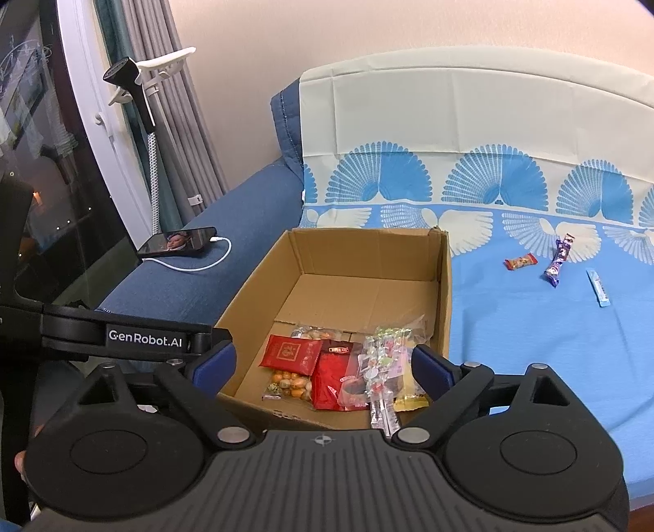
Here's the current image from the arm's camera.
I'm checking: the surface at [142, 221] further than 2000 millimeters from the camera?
Nope
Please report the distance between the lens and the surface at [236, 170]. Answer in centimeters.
Approximately 115 centimeters
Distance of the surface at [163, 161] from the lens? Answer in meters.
Approximately 0.85 meters
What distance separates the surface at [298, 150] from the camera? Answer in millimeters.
Approximately 777 millimeters
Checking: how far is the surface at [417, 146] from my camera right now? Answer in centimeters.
Approximately 67 centimeters
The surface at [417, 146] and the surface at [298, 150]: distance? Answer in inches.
Approximately 12 inches
